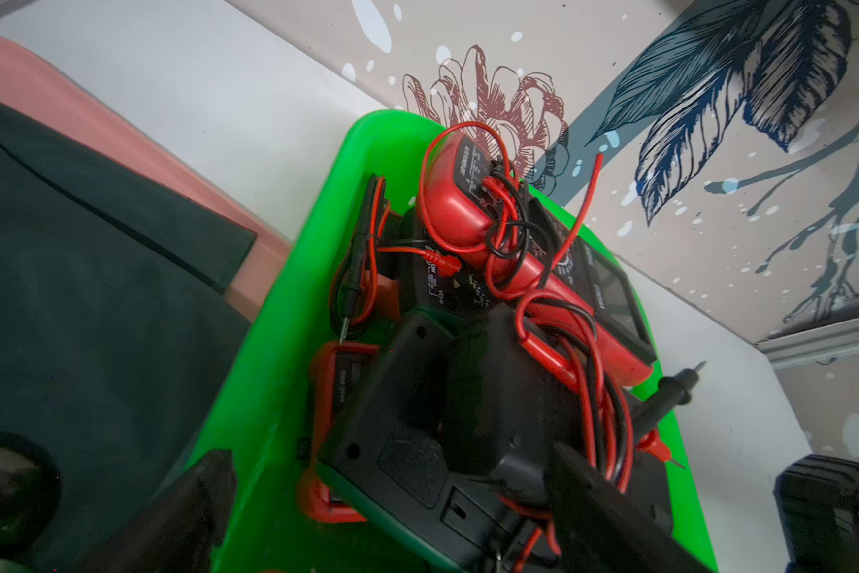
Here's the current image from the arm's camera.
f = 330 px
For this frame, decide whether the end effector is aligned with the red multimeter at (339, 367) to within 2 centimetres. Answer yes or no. No
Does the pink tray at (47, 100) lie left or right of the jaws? Left
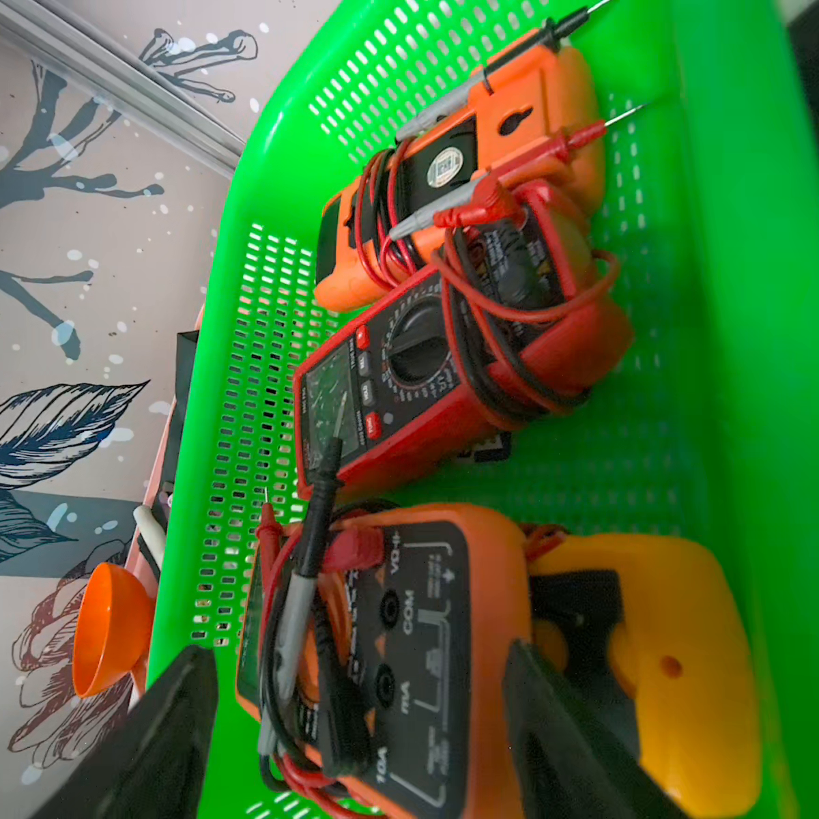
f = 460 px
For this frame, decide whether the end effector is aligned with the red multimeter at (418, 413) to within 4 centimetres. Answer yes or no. Yes
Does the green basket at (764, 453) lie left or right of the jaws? Right
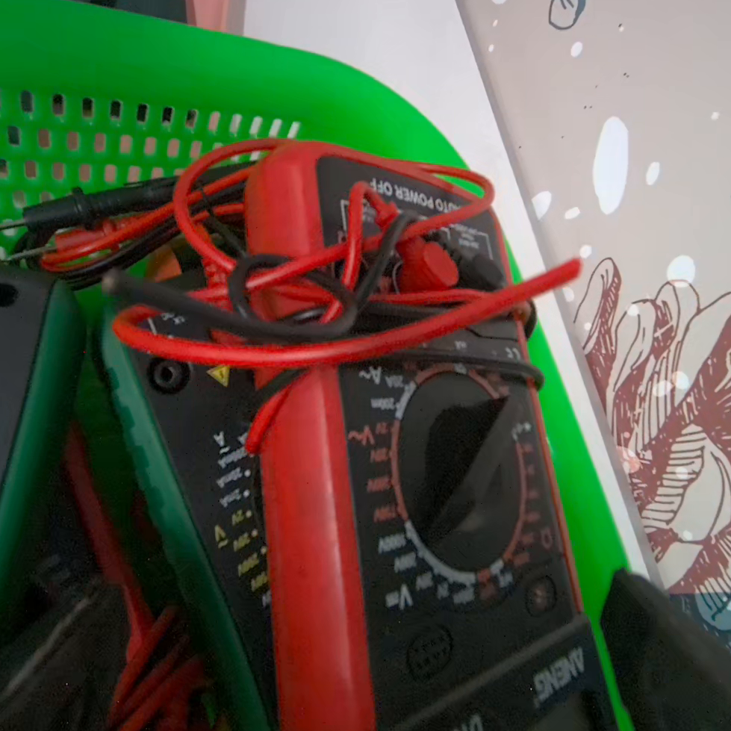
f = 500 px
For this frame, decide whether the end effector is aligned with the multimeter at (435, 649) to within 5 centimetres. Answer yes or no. Yes
